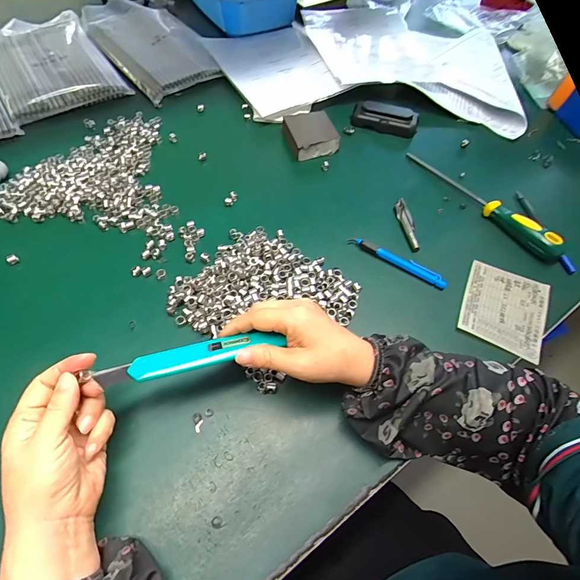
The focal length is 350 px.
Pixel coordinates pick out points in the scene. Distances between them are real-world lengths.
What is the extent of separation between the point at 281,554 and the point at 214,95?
657 millimetres

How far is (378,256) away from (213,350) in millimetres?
248

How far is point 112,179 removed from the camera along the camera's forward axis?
468mm

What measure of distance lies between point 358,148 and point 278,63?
0.277 metres

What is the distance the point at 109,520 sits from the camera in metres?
0.278

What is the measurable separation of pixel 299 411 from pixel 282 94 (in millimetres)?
523

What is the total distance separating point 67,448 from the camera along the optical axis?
24.0cm

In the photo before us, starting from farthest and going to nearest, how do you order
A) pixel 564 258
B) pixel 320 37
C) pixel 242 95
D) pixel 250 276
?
pixel 320 37
pixel 242 95
pixel 564 258
pixel 250 276

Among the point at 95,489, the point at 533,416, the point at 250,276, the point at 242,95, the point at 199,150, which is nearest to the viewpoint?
the point at 95,489

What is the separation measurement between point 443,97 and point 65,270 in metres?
0.689

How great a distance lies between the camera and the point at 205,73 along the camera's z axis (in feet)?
2.042

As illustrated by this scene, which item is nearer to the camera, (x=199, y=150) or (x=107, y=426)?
(x=107, y=426)

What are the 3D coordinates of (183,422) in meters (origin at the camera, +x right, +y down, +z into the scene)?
(-0.099, 0.123, 0.322)

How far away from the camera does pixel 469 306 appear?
40.5 cm

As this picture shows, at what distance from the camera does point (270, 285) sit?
398 mm

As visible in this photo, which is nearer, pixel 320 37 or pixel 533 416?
pixel 533 416

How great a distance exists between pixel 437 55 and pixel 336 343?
78.5 centimetres

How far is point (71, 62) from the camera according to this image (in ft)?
1.998

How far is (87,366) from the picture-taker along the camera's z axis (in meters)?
0.268

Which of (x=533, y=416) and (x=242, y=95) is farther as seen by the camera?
(x=242, y=95)

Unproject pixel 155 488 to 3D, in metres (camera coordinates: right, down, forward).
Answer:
(-0.115, 0.169, 0.296)

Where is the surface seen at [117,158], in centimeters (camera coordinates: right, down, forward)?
(-24.8, -18.8, 49.6)

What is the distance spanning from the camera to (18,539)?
215mm
